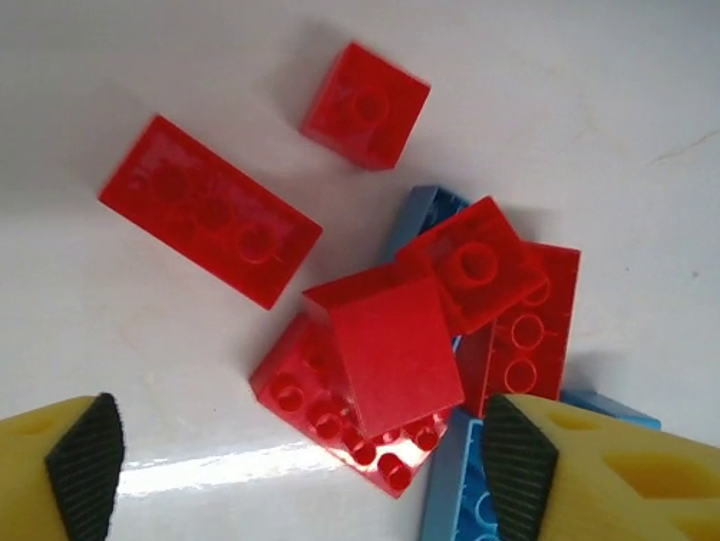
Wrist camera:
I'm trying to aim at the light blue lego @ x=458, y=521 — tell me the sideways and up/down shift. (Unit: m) 0.057 to the right; 0.113 down
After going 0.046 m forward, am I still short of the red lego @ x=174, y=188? Yes.
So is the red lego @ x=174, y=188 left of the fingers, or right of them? left
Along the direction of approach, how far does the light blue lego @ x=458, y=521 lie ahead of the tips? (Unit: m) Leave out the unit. 0.063
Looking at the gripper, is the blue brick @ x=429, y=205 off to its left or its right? right
